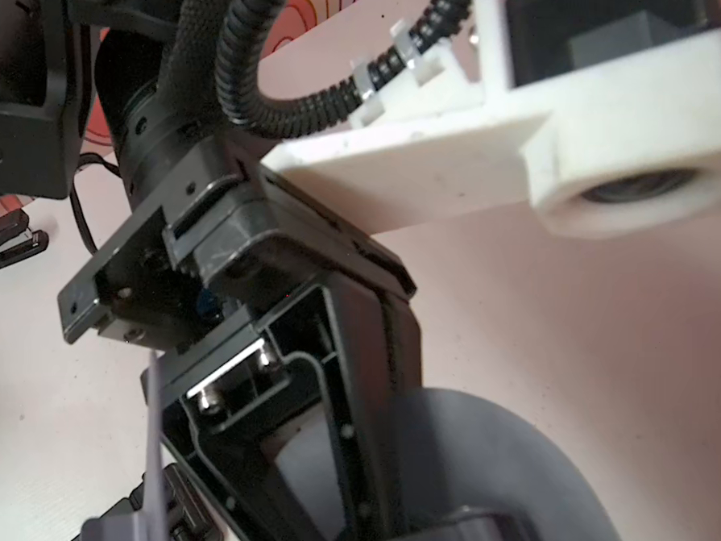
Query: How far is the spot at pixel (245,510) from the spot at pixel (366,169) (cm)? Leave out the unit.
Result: 8.6
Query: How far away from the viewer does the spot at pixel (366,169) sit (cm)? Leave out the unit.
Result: 14.2
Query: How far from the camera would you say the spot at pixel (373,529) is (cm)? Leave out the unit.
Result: 12.2
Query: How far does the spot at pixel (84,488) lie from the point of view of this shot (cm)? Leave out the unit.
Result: 39.7
